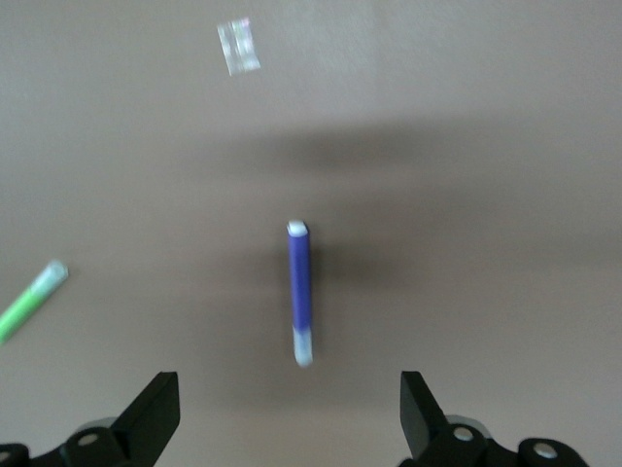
If the photo were rotated 90 degrees clockwise, would the green pen at (52, 276) appear above or below the purple pen at (296, 229)?
(a) above (b) below
-> (a) above
Would a small pan to the right move the green pen at (52, 276) closer to the edge of the picture?
(a) no (b) yes
-> (b) yes
